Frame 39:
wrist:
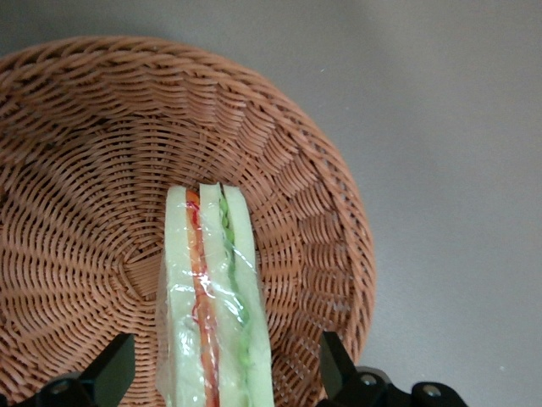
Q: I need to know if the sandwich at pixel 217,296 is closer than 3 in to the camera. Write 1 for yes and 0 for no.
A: 0
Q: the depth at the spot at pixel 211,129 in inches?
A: About 9 in.
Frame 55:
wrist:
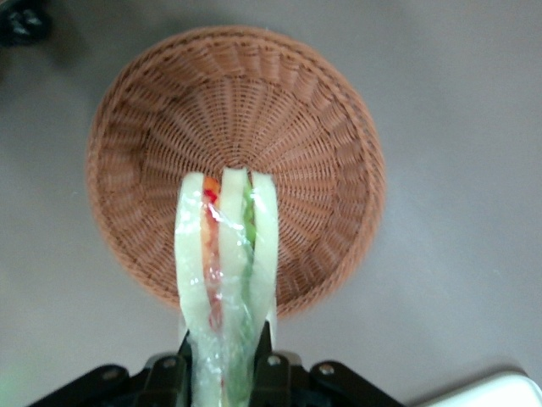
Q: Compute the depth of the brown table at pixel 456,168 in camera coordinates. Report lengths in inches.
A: About 14 in.
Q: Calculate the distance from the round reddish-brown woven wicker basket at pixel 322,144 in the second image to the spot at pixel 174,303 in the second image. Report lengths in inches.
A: About 9 in.
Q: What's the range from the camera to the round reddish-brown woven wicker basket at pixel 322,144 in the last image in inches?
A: About 13 in.
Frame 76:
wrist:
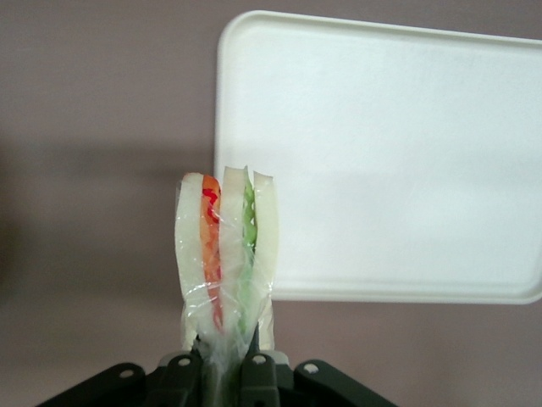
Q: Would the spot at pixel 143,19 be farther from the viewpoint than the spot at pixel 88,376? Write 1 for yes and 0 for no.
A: 0
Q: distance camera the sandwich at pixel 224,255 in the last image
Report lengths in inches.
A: About 6 in.
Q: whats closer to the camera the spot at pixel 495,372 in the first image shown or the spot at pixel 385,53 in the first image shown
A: The spot at pixel 385,53 in the first image shown.
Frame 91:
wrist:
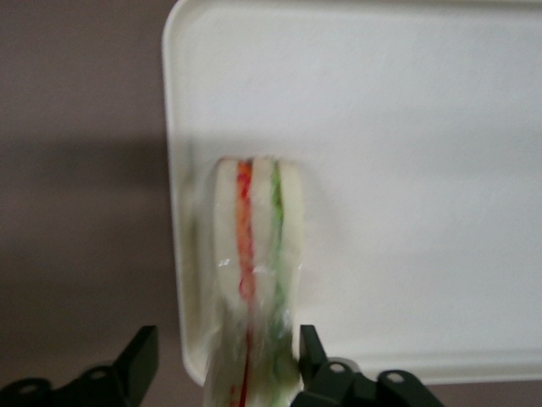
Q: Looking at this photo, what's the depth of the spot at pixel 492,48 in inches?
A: About 8 in.
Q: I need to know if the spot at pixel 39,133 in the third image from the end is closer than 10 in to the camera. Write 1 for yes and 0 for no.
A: 0
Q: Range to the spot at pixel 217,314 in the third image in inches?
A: About 6 in.
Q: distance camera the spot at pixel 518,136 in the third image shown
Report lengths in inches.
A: About 13 in.
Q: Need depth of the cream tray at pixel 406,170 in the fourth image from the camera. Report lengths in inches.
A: About 9 in.
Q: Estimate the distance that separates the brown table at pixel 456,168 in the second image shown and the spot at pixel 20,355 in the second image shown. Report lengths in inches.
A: About 24 in.
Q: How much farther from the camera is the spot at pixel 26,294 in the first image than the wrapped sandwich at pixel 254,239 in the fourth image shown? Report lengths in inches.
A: 3 in.
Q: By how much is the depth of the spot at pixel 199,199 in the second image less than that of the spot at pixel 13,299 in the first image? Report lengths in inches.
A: 3 in.
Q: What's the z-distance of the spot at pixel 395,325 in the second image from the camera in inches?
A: About 16 in.
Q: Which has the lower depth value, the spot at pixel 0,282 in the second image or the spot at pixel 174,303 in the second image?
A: The spot at pixel 174,303 in the second image.
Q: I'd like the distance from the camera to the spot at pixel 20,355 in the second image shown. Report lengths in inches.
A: About 18 in.
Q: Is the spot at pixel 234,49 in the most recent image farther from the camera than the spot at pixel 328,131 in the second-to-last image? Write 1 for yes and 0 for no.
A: 0
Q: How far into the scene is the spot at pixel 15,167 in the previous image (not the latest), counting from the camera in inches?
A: About 12 in.
